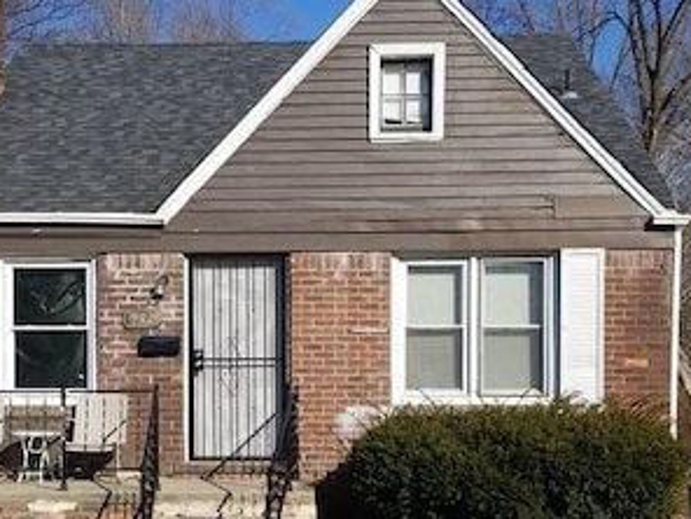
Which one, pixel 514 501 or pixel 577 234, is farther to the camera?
pixel 577 234

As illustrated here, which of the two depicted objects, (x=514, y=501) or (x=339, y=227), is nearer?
(x=514, y=501)

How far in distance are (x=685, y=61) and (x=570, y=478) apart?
24.8 m

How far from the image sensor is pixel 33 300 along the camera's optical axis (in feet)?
39.0

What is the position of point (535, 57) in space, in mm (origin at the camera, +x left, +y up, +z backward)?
(-2403, 2553, -15443)

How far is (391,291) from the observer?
11.8 metres

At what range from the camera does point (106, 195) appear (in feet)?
39.5

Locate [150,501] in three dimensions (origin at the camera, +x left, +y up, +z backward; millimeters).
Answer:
(1660, -2059, -9653)

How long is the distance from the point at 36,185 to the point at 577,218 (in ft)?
18.3

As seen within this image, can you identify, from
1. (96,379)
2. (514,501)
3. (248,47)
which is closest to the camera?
(514,501)

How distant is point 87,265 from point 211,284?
4.26 feet

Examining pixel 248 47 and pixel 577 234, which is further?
pixel 248 47

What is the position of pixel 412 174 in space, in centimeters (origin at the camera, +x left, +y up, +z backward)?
(-65, 84, -1190)

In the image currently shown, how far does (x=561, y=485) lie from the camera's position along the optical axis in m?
9.79

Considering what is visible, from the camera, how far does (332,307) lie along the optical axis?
11.7 meters

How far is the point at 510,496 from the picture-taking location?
9.70 m

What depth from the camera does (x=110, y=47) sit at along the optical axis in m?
15.8

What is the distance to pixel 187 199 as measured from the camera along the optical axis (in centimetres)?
1173

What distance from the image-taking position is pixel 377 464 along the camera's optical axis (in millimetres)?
10217

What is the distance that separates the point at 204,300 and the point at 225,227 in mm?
816

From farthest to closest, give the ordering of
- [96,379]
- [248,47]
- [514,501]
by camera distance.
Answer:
[248,47] → [96,379] → [514,501]

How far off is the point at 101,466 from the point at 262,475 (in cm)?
162

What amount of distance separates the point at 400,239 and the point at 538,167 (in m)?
1.54
